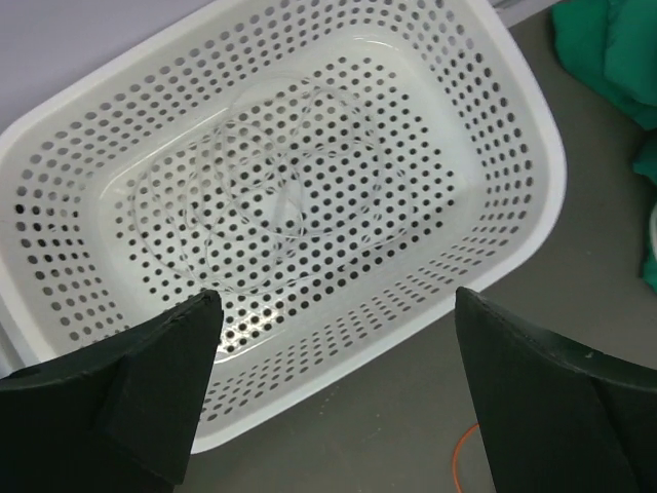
The white basket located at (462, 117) sits 0.232 meters from the gripper's fingertips.
